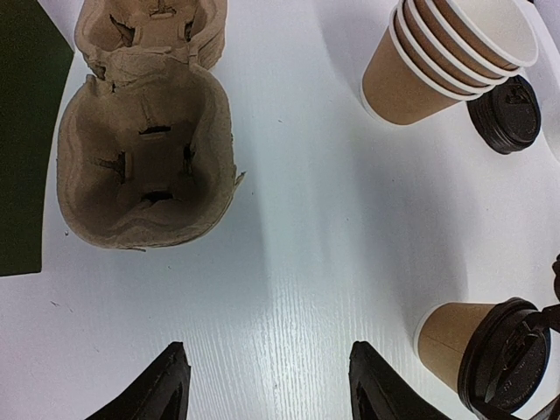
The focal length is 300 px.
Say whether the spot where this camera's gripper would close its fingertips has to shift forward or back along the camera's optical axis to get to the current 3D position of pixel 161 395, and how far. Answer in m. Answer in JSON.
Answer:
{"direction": "back", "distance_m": 0.030}

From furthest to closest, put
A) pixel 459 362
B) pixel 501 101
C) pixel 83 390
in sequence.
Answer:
pixel 501 101 > pixel 83 390 > pixel 459 362

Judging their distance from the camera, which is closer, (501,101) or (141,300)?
(141,300)

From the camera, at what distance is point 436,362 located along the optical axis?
18.4 centimetres

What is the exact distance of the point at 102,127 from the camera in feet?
0.546

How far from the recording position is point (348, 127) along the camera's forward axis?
0.805 feet

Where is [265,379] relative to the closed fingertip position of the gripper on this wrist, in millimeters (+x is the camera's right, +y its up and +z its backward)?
(-5, -85, -116)

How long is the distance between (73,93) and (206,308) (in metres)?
0.226

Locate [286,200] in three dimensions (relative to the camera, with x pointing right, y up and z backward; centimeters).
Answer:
(1.1, 0.3, -23.0)

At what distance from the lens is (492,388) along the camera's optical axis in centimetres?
12.2

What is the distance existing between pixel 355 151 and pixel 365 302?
126mm

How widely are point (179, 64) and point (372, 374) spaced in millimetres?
175

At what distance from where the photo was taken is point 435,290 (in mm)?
235

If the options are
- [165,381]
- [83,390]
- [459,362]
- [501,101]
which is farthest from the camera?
[501,101]

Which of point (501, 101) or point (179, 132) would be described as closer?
point (179, 132)

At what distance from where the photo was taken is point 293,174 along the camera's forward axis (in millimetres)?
234

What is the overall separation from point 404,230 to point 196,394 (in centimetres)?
22.1

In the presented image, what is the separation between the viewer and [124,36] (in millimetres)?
186

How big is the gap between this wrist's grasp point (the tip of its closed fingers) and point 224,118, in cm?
11.8

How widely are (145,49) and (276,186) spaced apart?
13.8cm

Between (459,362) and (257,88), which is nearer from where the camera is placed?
(459,362)

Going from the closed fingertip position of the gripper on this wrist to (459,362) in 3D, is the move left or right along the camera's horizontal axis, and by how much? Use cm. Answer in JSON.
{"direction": "right", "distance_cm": 12.4}

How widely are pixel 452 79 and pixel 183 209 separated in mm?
178

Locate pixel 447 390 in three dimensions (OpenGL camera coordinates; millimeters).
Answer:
(177, -187, -223)

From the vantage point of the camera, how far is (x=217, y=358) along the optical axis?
20.7 centimetres

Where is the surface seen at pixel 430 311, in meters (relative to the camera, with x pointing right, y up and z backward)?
(0.143, -0.096, -0.229)

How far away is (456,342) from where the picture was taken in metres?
0.163
